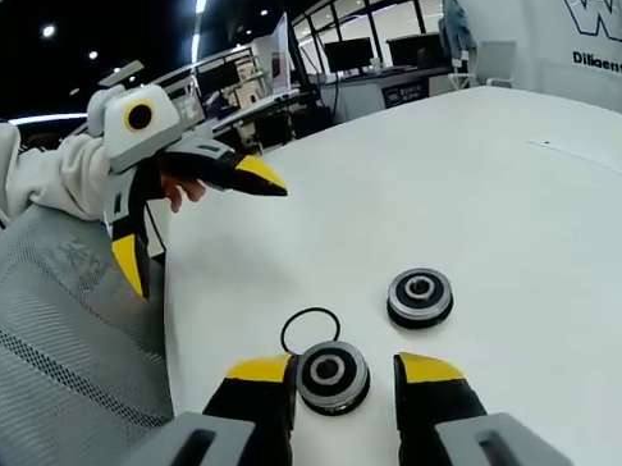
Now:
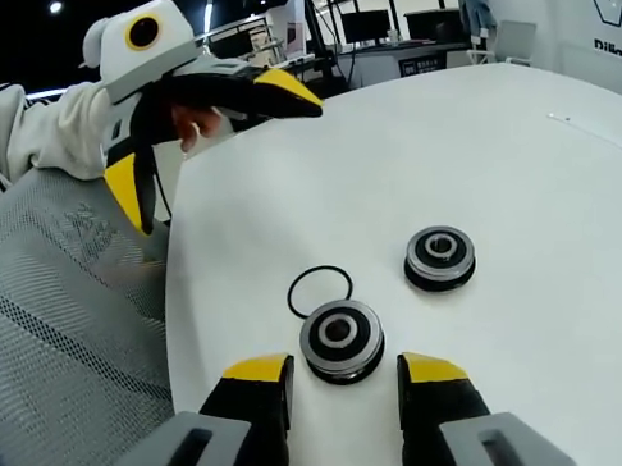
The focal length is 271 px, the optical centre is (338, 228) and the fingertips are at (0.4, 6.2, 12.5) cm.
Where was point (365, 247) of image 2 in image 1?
[351, 288]
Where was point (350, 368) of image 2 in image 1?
[340, 401]
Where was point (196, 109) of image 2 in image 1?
[183, 179]
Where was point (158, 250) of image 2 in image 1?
[153, 288]
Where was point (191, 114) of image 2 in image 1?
[178, 181]
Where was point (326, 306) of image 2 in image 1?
[317, 347]
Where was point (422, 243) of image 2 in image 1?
[403, 286]
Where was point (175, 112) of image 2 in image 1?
[164, 177]
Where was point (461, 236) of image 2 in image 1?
[438, 276]
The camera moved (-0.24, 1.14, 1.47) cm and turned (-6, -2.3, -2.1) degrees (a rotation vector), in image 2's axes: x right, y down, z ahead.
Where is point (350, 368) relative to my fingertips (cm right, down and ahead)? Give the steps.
In image 1: (340, 401)
Lens distortion: too large to triangulate
Estimated depth: about 11.0 cm
Right of the camera: about 0.5 cm
Down from the camera: about 6.3 cm
From the fingertips = (right, down, depth) - fingertips = (0.5, 6.3, 11.0) - (0.4, 6.2, 12.5) = (0.1, 0.1, -1.5) cm
Would closing now pinch that exact spot? yes
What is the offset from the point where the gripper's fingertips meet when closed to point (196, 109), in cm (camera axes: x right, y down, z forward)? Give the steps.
In image 1: (183, 179)
Lens distortion: too large to triangulate
Estimated depth: about 18.9 cm
Right of the camera: about -11.9 cm
Down from the camera: about -10.0 cm
From the fingertips = (right, down, depth) - fingertips = (-11.9, -10.0, 18.9) - (0.4, 6.2, 12.5) = (-12.3, -16.2, 6.4) cm
Would closing now pinch that exact spot? no
